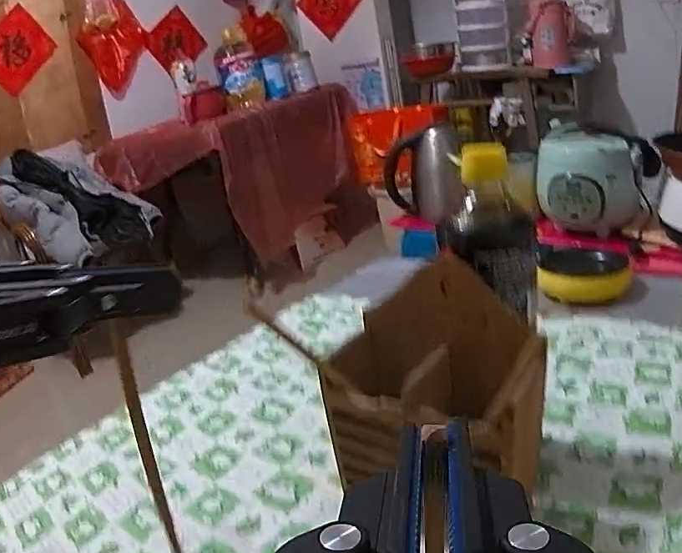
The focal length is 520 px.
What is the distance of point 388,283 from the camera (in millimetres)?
894

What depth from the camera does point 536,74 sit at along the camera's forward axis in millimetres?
1912

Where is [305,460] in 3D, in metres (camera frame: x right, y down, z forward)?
(-0.037, 0.171, 0.460)

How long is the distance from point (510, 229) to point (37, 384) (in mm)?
2159

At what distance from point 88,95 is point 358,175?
1449 millimetres

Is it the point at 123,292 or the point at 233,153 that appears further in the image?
the point at 233,153

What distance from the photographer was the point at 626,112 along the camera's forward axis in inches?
82.87

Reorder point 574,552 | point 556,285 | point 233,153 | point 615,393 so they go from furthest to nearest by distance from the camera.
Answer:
point 233,153 > point 556,285 > point 615,393 > point 574,552

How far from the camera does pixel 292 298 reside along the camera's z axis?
82.06 inches

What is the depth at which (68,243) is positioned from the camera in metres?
1.69

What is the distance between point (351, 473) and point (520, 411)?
0.513 ft

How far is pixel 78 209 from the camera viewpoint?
182.0 cm

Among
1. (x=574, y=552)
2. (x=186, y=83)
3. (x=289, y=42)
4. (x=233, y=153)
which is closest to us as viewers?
(x=574, y=552)

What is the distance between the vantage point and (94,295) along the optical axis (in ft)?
0.55

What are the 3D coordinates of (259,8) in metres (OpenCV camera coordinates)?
(-0.572, -1.664, 2.891)

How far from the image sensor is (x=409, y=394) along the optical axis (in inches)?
12.45

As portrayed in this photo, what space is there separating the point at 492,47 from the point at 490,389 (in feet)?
6.89

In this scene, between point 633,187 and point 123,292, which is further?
point 633,187

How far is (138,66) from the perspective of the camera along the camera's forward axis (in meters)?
2.45

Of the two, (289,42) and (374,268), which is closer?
(374,268)

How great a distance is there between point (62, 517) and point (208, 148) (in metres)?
1.51

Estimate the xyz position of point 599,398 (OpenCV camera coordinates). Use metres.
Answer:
(0.259, 0.123, 0.462)

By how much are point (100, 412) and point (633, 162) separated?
173.2 cm
